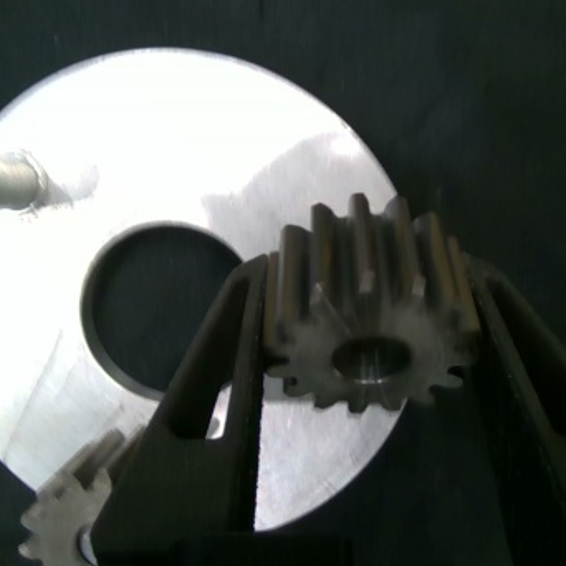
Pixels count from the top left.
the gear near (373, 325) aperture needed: 1.4 inches
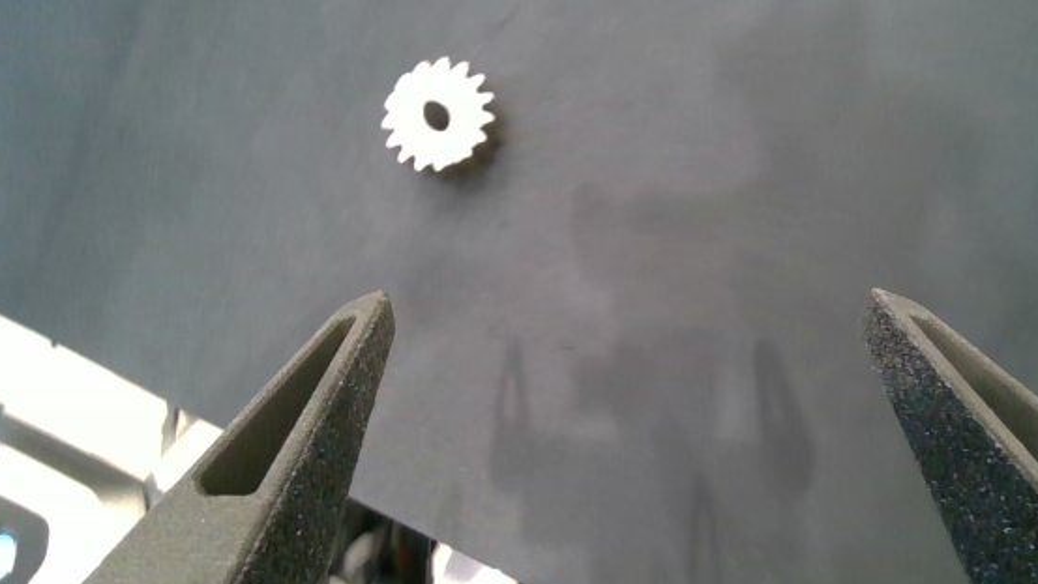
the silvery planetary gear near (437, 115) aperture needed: 1.7 inches
